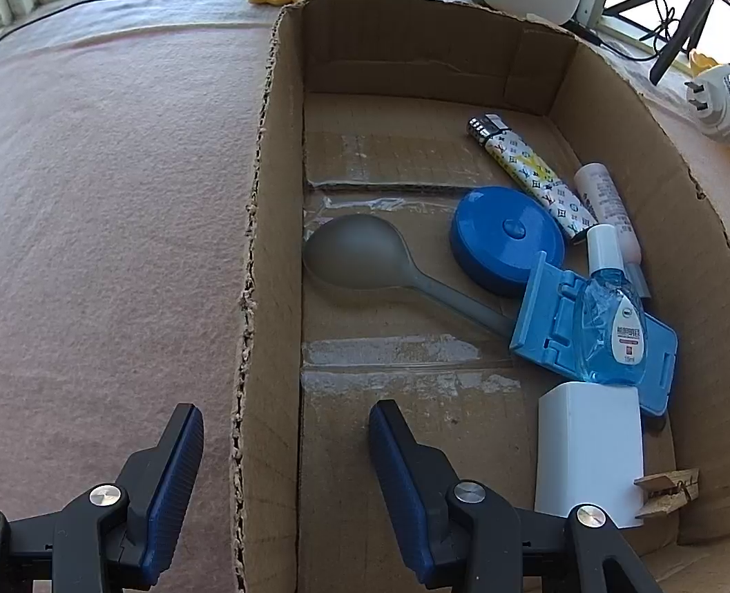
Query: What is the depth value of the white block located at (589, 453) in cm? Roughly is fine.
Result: 11 cm
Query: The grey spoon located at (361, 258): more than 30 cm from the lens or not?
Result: nope
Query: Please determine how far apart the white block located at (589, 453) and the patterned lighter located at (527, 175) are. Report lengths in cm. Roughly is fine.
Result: 12 cm
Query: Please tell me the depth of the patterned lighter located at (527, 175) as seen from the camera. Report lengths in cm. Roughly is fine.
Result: 18 cm
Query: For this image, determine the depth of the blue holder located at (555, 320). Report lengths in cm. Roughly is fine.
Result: 14 cm
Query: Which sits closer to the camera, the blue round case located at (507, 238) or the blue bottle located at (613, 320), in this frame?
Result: the blue bottle
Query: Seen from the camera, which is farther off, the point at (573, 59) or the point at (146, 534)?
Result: the point at (573, 59)
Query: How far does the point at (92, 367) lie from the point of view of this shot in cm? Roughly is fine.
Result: 13 cm
